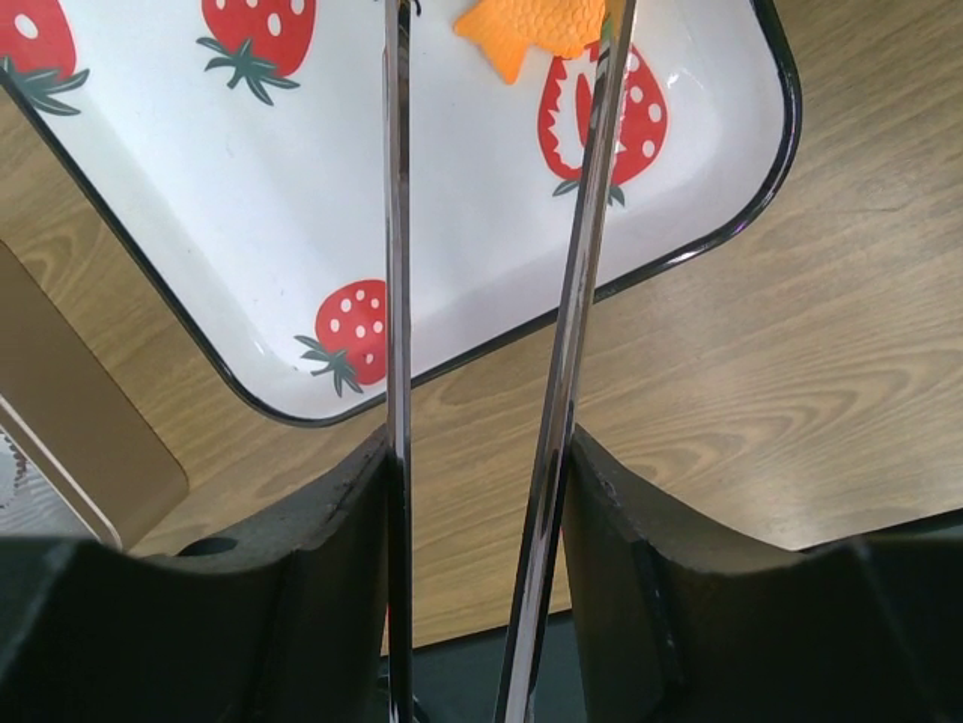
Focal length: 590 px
<question>Relative to the hand, does the white strawberry-print tray at pixel (215, 124) fall on the left or right?
a) right
b) left</question>
<answer>b)</answer>
<question>Relative to the hand, does the thin metal blade at pixel (543, 518) fall on the left or right?
a) left
b) right</question>
<answer>b)</answer>
<question>With 0.11 m more along my pointing direction, would I still be short of the white strawberry-print tray at pixel (215, 124)?
a) No
b) Yes</question>
<answer>b)</answer>
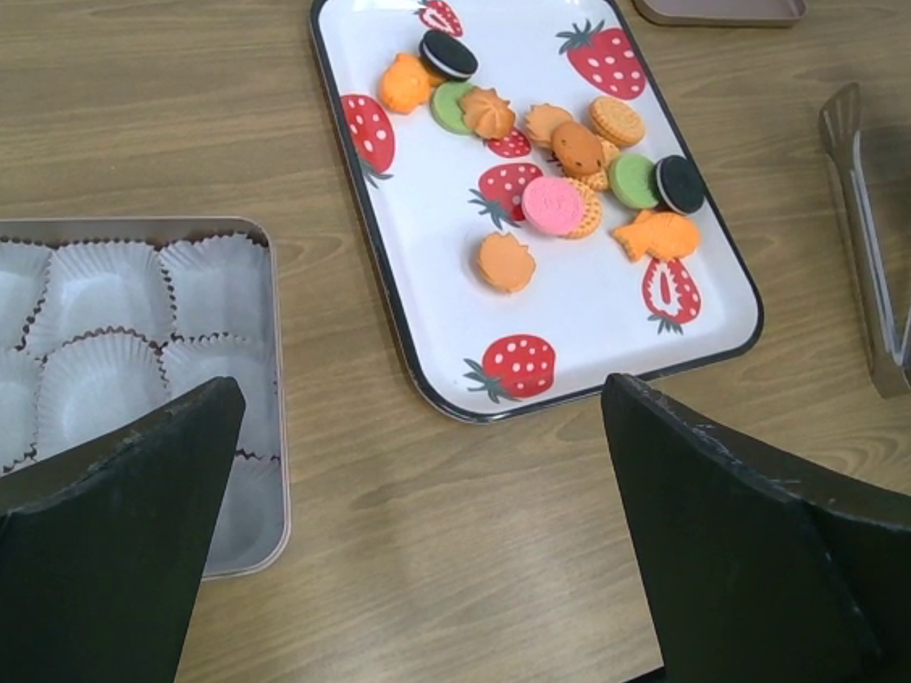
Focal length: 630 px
<question>Relative to the hand, does the tray at pixel (588, 304) fall on the left or right?
a) right
b) left</question>
<answer>a)</answer>
<question>Relative to the hand, does the orange cookie at pixel (617, 121) fall on the left or right?
a) left
b) right</question>
<answer>b)</answer>
<question>With 0.2 m more along my pointing direction, would I still be short of the orange cookie at pixel (617, 121)?
a) Yes
b) No</question>
<answer>a)</answer>
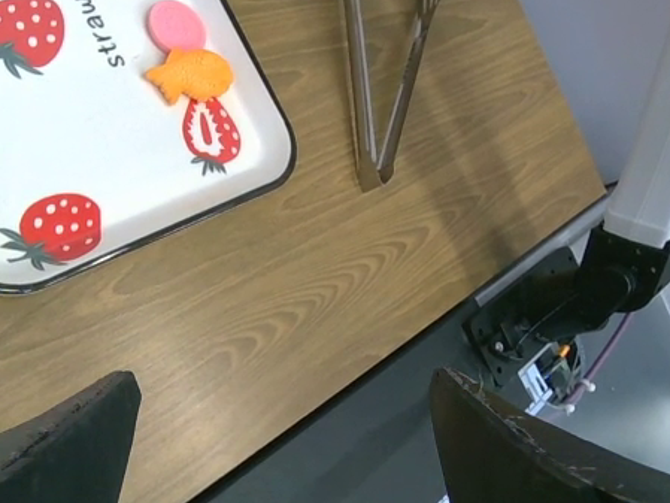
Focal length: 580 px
<question>Relative to the hand, does the pink cookie at pixel (175, 29) fall on the left or right?
a) left
b) right</question>
<answer>a)</answer>
<question>Relative to the hand, does the fish cookie at pixel (196, 73) fall on the left or right?
a) right
b) left</question>
<answer>b)</answer>
<question>With 0.7 m more along my pointing direction, would I still be short of the fish cookie at pixel (196, 73)?
a) Yes
b) No</question>
<answer>b)</answer>
